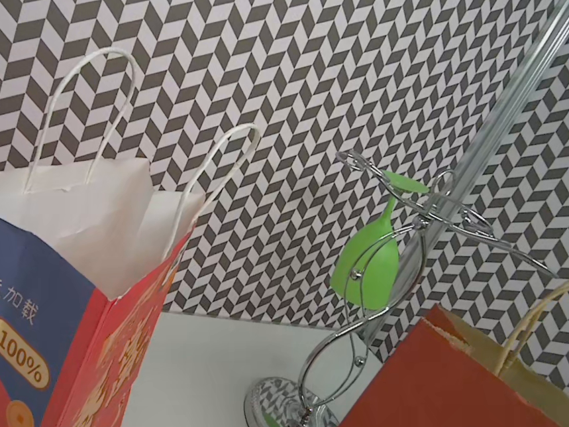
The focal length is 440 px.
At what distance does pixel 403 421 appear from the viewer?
384 millimetres

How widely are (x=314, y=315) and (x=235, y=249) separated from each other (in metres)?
0.27

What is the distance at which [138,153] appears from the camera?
52.5 centimetres

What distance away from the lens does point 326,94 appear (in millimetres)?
648

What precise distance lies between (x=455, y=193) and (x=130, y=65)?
655 millimetres

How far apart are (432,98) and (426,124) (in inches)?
1.60

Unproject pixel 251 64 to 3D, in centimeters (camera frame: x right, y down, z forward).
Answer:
(-4.3, -17.3, 55.4)

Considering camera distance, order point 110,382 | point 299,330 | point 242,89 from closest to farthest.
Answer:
point 110,382 → point 242,89 → point 299,330

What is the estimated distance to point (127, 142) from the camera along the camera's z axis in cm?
50.9

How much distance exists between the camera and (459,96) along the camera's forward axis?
80.5 centimetres

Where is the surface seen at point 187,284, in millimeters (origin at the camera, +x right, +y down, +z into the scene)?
(-151, 104, 679)

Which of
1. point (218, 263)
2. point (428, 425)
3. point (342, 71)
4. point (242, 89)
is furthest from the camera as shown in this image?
point (218, 263)

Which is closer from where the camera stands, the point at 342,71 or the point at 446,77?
the point at 342,71

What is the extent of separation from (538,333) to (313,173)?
422 mm

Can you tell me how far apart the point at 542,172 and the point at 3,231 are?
849 millimetres

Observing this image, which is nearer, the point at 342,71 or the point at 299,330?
the point at 342,71

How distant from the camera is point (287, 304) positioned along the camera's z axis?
32.86 inches

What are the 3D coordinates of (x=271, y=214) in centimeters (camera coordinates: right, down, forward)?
(-2.4, 0.2, 70.4)

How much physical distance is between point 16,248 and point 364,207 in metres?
0.67

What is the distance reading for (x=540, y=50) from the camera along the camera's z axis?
0.84 m

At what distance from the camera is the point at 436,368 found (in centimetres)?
37.6

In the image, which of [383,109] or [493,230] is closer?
[383,109]

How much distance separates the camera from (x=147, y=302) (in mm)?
295
